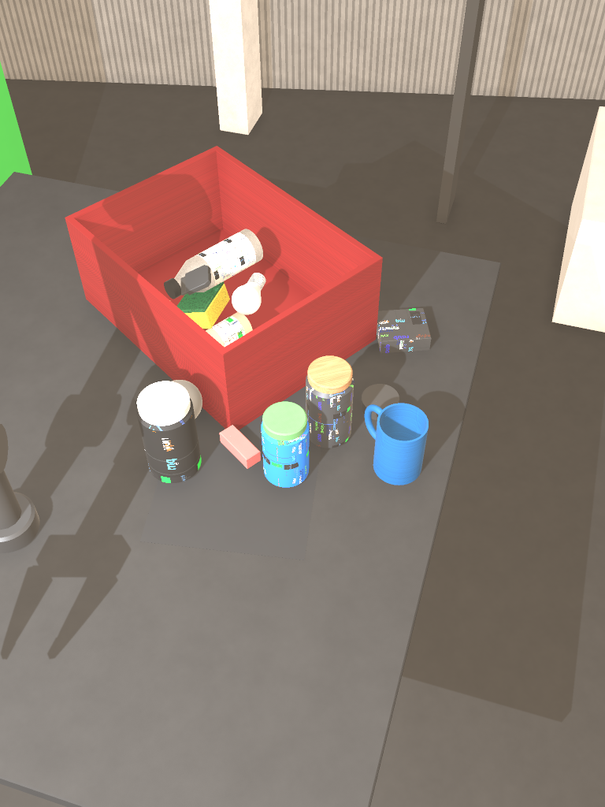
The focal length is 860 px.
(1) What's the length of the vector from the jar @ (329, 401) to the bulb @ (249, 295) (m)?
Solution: Straight line: 0.27 metres.
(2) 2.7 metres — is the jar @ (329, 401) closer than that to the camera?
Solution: yes
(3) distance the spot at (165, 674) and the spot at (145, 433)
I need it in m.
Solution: approx 0.31 metres
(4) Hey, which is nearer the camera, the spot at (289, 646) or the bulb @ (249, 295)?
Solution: The spot at (289, 646), it seems.
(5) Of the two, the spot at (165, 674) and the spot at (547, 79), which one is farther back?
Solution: That's the spot at (547, 79).
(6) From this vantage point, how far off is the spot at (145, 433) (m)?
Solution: Roughly 1.14 metres from the viewpoint.
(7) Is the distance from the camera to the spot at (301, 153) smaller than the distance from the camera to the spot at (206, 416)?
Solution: no
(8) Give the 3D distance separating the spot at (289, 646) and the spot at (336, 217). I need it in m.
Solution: ~2.10 metres
